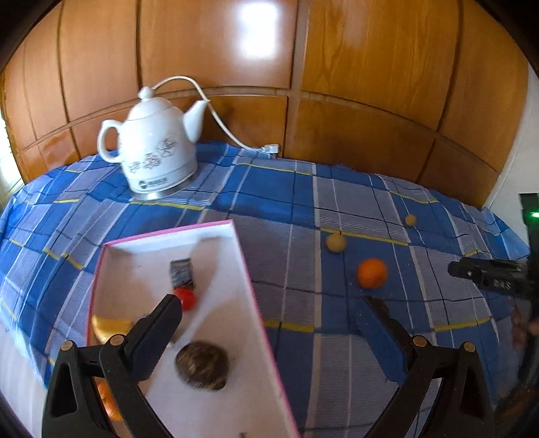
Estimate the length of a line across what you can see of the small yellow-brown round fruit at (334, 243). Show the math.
Actual size ≈ 2.9 cm
Edge pixels: (325, 243), (346, 243)
Size in pixels = 346 - 325 = 21 px
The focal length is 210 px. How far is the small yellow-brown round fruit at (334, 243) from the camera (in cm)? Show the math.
Depth = focal length × actual size / size in pixels = 210 × 2.9 / 21 = 29.0 cm
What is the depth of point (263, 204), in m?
0.332
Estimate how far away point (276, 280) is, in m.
0.242
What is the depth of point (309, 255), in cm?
27.4
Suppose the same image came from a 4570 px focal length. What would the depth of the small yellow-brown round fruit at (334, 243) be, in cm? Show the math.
Depth = focal length × actual size / size in pixels = 4570 × 2.9 / 21 = 631.1 cm
